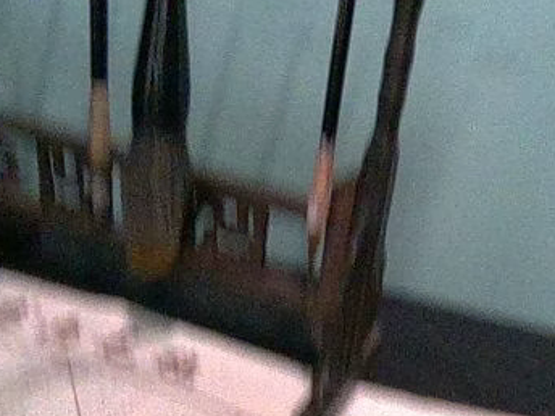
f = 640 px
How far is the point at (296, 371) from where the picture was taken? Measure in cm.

I'd estimate 34.0 centimetres.

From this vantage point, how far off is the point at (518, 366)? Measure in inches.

Close to 14.2 inches.

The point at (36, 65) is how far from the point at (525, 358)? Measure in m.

Straight line: 0.398 metres.

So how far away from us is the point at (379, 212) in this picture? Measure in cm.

It's roughly 27.7 centimetres from the lens.

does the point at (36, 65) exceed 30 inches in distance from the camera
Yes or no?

No.

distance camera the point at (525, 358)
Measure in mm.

That's 367 millimetres.

